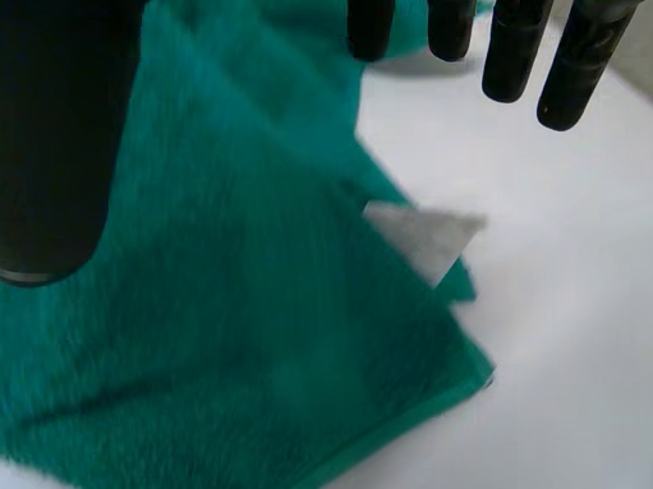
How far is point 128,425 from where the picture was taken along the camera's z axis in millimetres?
173

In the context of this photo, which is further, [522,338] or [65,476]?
[522,338]

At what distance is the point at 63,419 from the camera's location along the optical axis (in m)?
0.168

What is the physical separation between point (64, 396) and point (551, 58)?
1.798ft

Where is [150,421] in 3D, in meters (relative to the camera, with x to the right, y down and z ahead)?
(-0.061, 0.061, 0.176)

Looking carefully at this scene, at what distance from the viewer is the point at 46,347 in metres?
0.176

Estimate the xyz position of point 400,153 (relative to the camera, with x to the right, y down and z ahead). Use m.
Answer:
(0.048, -0.058, 0.321)

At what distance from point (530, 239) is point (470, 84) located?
168mm

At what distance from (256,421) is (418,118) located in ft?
0.807

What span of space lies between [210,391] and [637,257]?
302 mm

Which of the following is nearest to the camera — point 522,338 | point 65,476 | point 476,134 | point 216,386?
point 65,476

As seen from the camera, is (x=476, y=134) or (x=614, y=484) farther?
(x=476, y=134)

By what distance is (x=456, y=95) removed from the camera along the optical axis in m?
0.396

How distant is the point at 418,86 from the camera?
0.383 m

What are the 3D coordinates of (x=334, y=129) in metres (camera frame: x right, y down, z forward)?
(0.005, -0.071, 0.309)

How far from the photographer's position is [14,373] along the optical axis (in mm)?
170

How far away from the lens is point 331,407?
199 millimetres

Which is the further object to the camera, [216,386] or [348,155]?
[348,155]

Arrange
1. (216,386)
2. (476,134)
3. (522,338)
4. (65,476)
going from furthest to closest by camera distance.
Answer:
(476,134) > (522,338) > (216,386) > (65,476)

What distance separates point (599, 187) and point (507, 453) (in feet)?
0.840

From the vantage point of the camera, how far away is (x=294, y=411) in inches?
7.62

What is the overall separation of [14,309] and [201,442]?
0.081m

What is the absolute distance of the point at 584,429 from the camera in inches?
9.13
